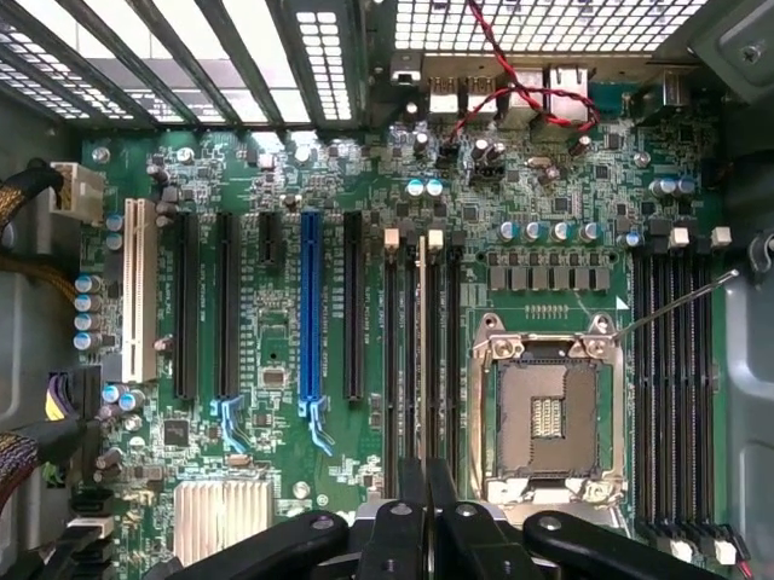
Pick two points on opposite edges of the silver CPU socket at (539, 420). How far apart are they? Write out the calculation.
True size ≈ 7.8 cm
Endpoints: (468, 420), (623, 420)
Size in the image = 623 - 468 = 155 px
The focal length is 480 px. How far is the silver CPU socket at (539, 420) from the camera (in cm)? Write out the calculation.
Distance from the camera = focal length × true size / size in the image = 480 × 7.8 / 155 = 24.2 cm
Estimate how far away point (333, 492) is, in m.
0.233
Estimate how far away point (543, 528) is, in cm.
10.0
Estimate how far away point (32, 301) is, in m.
0.211
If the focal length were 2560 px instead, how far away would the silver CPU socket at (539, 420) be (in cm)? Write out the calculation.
Distance from the camera = focal length × true size / size in the image = 2560 × 7.8 / 155 = 128.8 cm
